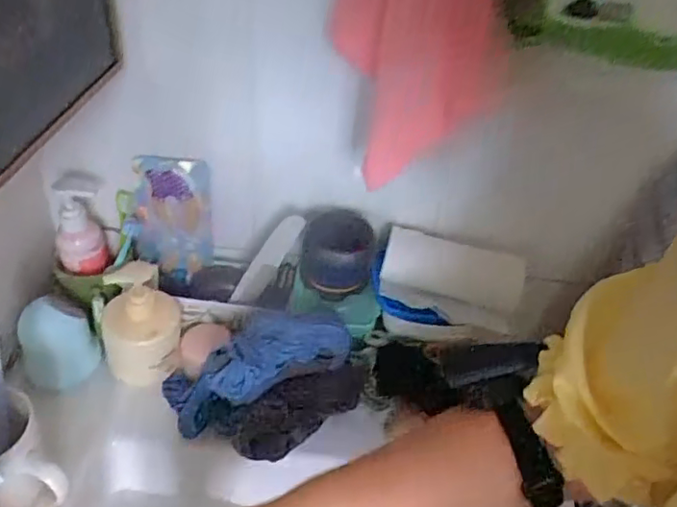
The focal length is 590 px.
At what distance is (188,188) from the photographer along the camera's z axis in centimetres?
63.1

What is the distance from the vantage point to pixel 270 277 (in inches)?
25.56

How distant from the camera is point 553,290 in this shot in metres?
0.63

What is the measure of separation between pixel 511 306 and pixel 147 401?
0.40m

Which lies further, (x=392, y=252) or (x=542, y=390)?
(x=392, y=252)

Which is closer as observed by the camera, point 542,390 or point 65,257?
point 542,390

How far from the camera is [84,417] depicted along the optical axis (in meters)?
0.59

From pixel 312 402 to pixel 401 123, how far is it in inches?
11.68

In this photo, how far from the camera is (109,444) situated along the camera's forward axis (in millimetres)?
592

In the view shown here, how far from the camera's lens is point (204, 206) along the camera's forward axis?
0.65 m

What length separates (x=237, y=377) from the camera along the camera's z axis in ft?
1.79

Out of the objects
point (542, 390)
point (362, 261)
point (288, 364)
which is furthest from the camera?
point (362, 261)

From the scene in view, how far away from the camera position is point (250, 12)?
1.937 ft

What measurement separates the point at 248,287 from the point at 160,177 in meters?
0.15

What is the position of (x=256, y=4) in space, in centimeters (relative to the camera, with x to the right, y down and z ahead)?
(-8.0, -24.2, 57.4)

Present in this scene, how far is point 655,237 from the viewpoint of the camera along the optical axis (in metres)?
0.60

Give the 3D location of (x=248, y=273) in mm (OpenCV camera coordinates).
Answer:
(-98, 22, 646)

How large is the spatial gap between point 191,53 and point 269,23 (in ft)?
0.34

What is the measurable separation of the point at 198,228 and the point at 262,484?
28.5cm

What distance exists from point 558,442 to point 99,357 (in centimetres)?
44.7

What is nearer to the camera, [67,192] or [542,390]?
[542,390]

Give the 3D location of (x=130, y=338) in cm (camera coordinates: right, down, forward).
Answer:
(-20.2, 8.2, 57.2)

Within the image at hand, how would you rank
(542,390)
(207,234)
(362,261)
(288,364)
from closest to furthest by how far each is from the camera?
(542,390) → (288,364) → (362,261) → (207,234)
